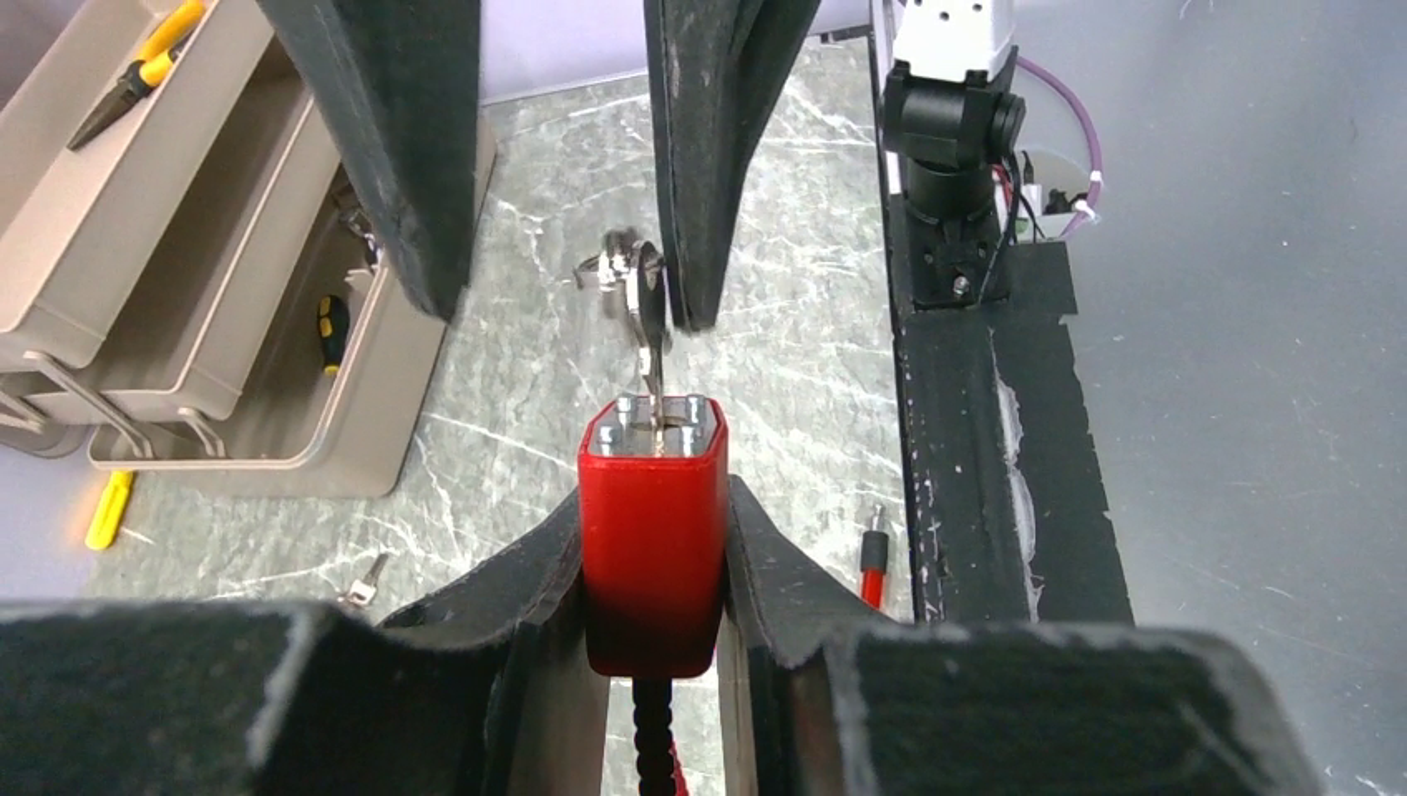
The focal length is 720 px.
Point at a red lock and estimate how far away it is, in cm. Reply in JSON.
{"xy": [652, 473], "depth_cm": 8.6}
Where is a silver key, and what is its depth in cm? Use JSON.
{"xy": [364, 584], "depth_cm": 55.4}
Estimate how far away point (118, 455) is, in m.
0.534
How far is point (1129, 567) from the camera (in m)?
0.426
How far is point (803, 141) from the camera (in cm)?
65.2
